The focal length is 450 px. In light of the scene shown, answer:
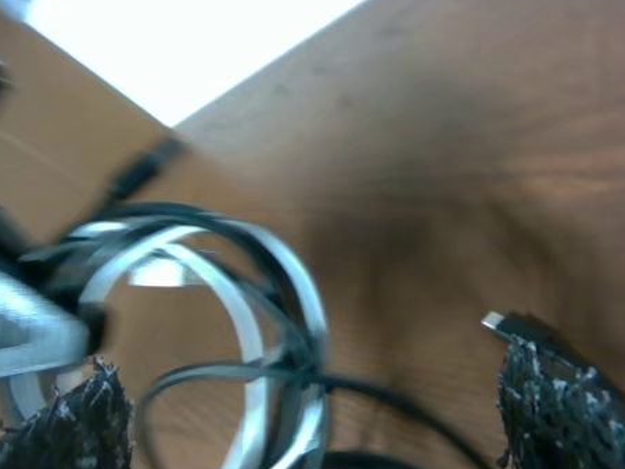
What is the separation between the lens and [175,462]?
338 millimetres

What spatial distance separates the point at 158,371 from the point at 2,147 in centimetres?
68.6

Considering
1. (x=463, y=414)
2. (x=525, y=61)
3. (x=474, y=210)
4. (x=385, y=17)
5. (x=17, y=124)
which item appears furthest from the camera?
(x=17, y=124)

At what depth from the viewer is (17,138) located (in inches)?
34.17

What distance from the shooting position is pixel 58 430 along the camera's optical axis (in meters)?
0.068

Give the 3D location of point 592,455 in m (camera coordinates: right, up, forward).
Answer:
(0.038, -0.030, 0.062)

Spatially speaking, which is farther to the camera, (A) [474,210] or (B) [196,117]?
(B) [196,117]

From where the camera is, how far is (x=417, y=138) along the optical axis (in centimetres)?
33.3

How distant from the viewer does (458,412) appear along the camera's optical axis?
0.203 m

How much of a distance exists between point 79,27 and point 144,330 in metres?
0.663

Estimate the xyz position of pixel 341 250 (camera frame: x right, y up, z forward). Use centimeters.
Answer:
(2.1, -1.2, 32.7)

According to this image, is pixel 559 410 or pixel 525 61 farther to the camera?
pixel 525 61

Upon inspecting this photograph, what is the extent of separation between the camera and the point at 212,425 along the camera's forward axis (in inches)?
12.98

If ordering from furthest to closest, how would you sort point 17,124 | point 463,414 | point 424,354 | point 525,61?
point 17,124
point 525,61
point 424,354
point 463,414

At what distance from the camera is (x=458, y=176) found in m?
0.282

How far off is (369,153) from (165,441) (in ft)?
0.945

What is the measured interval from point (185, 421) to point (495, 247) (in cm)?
27.4

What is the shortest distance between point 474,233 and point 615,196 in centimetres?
6.7

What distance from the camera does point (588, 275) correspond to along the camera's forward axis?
194 millimetres

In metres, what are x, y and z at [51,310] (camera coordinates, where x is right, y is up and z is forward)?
(-0.084, -0.024, 0.142)

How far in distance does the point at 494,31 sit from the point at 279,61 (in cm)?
41.2

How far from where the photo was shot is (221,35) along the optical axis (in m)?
0.722
